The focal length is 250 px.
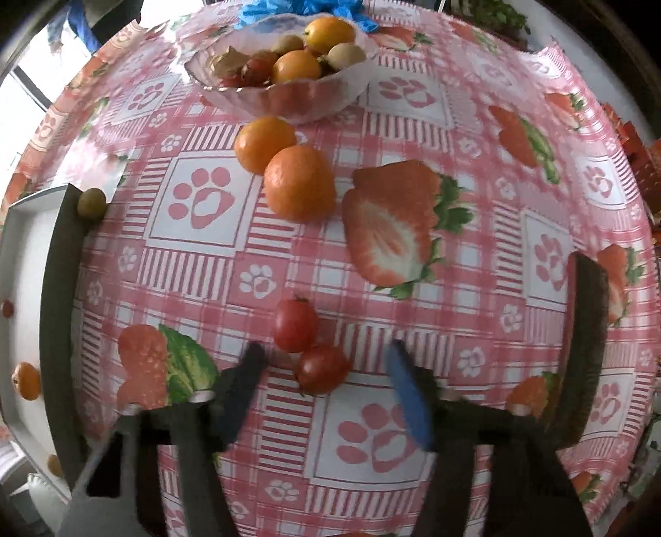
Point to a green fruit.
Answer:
(92, 203)

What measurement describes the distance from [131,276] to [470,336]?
0.210 meters

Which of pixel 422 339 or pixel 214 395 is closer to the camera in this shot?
pixel 214 395

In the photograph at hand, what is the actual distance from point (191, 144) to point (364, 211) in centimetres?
13.3

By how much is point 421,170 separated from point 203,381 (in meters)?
0.178

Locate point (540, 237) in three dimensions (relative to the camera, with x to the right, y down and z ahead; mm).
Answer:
(160, -33, 136)

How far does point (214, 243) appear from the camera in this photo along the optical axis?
0.133 metres

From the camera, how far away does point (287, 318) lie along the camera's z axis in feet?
0.369

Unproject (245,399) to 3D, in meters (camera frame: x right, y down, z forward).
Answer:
(-0.029, 0.043, 0.083)

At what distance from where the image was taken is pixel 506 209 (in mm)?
138

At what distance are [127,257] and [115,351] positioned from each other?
0.064m

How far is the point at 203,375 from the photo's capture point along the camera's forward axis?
12.1 cm

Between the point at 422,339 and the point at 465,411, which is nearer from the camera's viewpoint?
the point at 465,411

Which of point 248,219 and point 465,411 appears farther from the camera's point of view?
point 248,219

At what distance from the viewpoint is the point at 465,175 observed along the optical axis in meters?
0.141

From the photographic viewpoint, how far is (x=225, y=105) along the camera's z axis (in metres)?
0.125

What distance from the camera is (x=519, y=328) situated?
12.6cm

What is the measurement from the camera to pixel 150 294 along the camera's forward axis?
0.128 m
